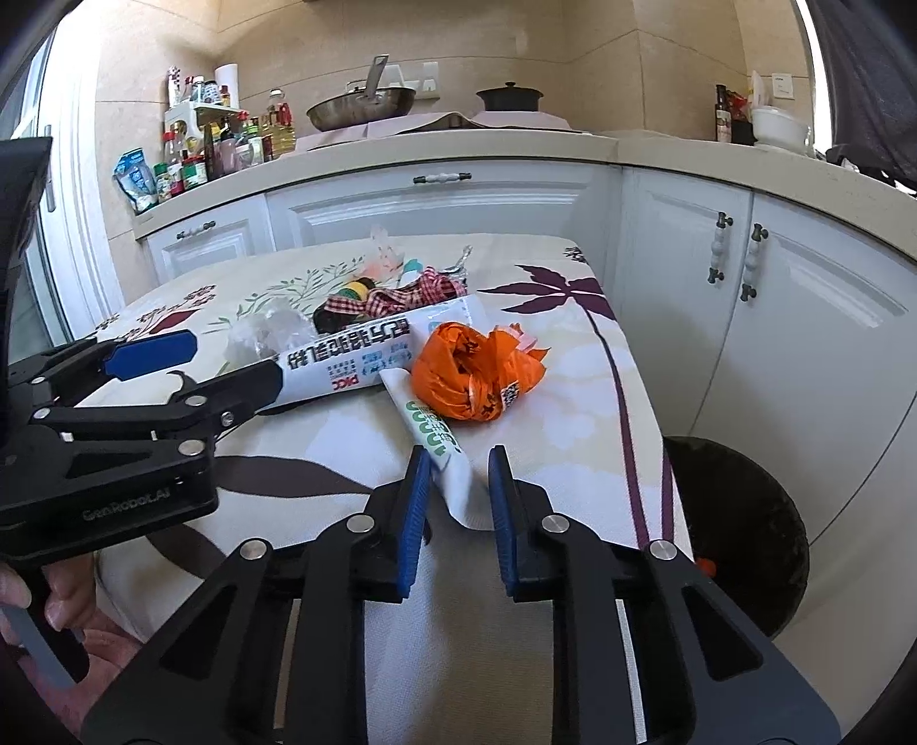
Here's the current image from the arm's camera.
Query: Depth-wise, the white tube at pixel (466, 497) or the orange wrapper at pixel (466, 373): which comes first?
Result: the white tube
